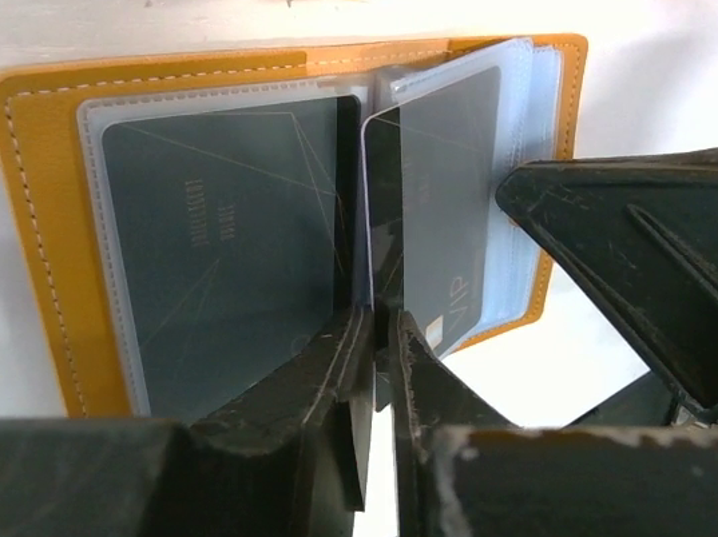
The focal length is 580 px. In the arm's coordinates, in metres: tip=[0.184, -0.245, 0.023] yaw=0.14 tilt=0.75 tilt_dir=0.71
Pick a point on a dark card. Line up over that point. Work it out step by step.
Dark card: pixel (385, 207)
Going straight down, the gripper lands at: (346, 292)
Offset right in the image ≈ 0.008 m
Offset up in the image ≈ 0.026 m
Image right, in the arm's axes = (cos(yaw), sin(yaw)) = (cos(0.14), sin(0.14)) = (0.990, 0.140)
Image up, in the arm's axes = (-sin(yaw), cos(yaw)) = (-0.140, 0.990)
Move = offset right × image right + offset up × image up = 0.008 × (0.990, 0.140) + 0.026 × (-0.140, 0.990) = (0.004, 0.027) m
Target = tip + move = (0.184, -0.245) + (0.004, 0.027) = (0.188, -0.218) m
Distance to move = √(0.004² + 0.027²) = 0.027 m
Lined up already (within 0.02 m)? 0.027 ≥ 0.02, so no
